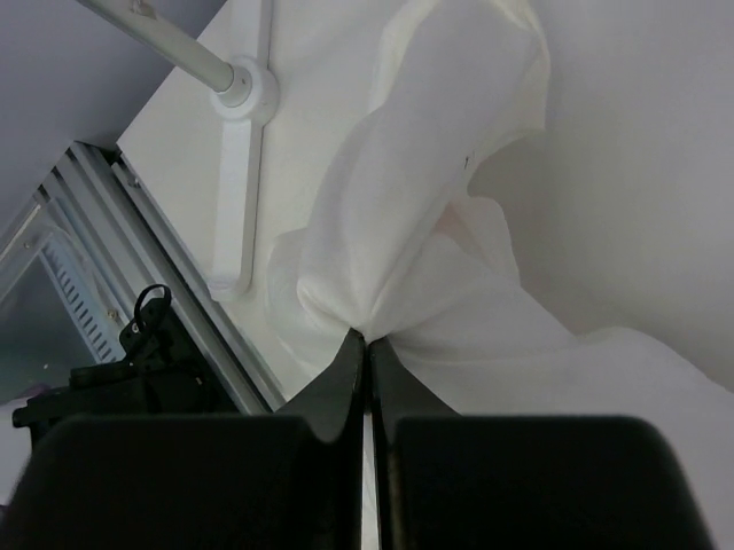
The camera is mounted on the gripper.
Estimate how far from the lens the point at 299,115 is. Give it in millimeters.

399 mm

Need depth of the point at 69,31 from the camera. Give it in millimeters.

397 mm

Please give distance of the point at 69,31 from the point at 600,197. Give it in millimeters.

466 mm

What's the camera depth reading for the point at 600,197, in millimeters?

303 mm

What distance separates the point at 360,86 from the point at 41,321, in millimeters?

449 mm

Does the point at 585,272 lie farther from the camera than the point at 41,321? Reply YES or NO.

NO

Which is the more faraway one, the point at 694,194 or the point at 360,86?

the point at 360,86

